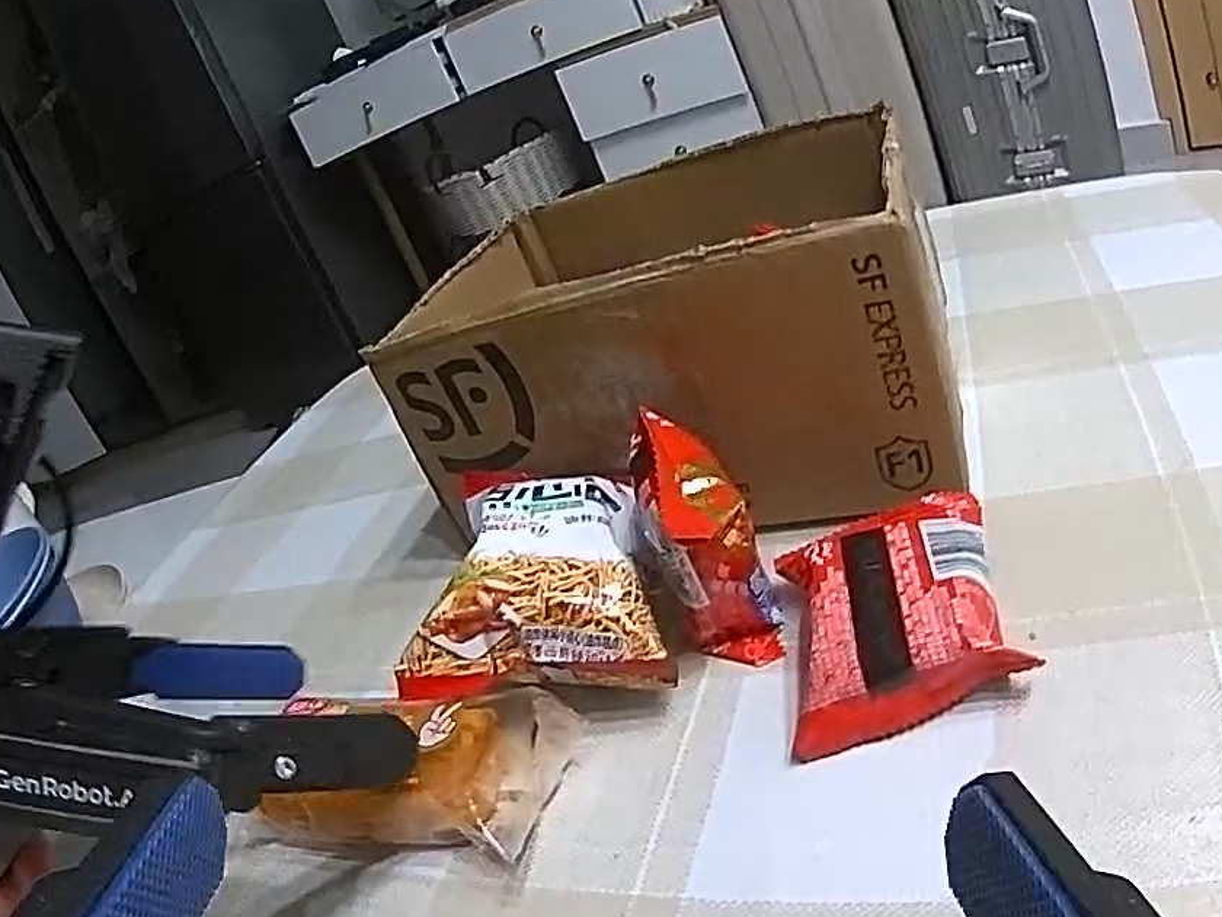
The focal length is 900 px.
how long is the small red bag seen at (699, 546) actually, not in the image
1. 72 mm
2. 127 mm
1
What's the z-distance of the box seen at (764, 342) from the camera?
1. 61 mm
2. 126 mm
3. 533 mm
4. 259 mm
4
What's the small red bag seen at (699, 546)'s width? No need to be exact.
29 mm.
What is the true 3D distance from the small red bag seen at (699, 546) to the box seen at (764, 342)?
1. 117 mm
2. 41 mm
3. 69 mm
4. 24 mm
3
